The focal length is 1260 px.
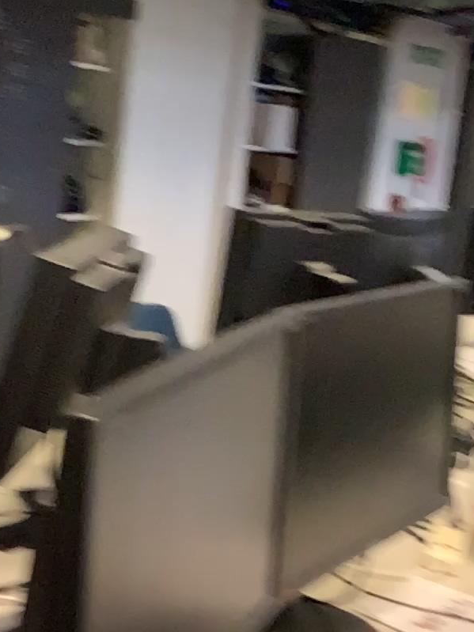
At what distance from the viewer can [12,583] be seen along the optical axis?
1.84 m

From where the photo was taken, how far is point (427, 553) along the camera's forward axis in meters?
2.24

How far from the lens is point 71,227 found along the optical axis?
6.86 ft

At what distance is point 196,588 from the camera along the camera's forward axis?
1.29 meters

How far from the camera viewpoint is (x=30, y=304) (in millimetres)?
1859

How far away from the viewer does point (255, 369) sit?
134 centimetres

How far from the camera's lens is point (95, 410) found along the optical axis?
3.30 feet

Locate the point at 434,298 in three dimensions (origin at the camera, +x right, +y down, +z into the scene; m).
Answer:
(0.29, -0.03, 1.89)

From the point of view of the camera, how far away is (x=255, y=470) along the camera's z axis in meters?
1.42

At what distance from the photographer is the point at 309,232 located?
9.90ft
